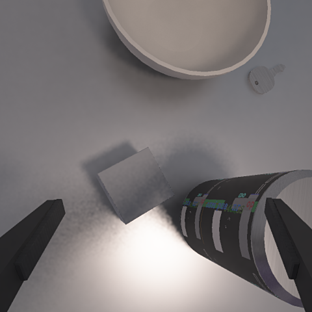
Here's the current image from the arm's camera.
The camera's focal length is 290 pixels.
What translation, sideways and vertical only, points the jaws at the bowl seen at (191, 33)? A rough figure will do. Answer: right: 1 inch, up: 2 inches
So is the cube left of the fingers, or right of them? Answer: left
fingertips to the bowl, forward component along the gripper's pointing direction only? A rough figure will do. Answer: around 7 inches
